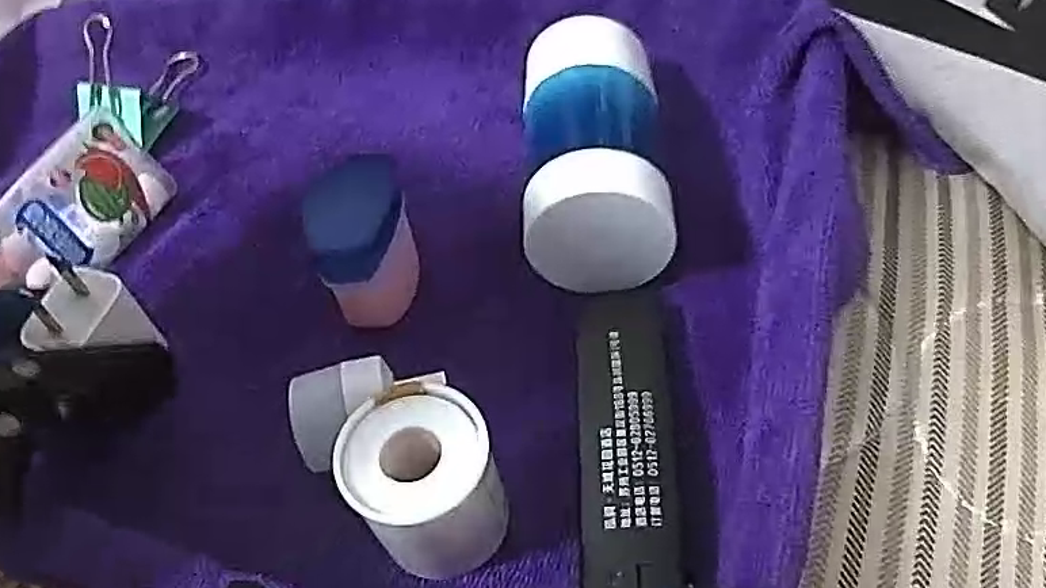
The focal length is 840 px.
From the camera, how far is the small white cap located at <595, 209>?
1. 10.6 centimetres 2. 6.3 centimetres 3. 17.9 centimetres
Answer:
3
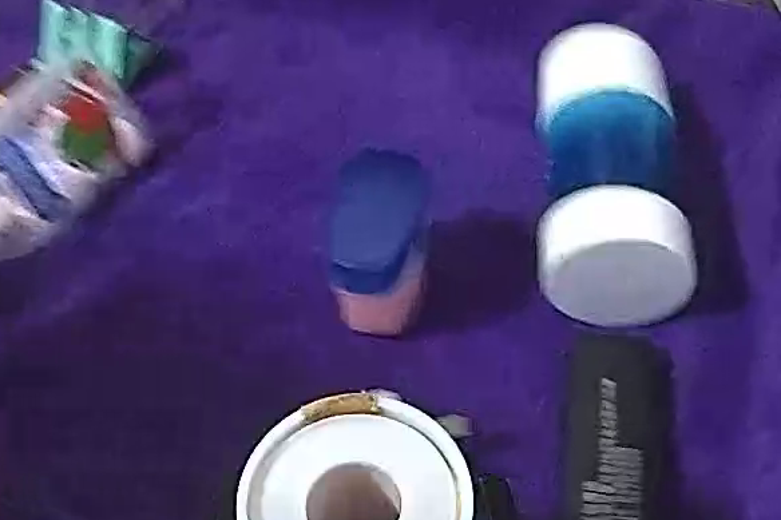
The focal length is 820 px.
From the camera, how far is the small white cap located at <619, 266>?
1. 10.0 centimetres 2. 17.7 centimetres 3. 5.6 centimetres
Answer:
2
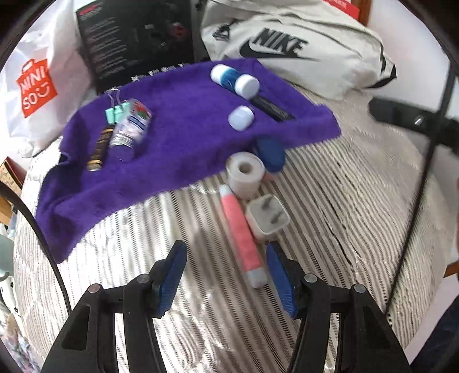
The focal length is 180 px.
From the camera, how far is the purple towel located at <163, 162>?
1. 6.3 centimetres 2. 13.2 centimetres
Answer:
2
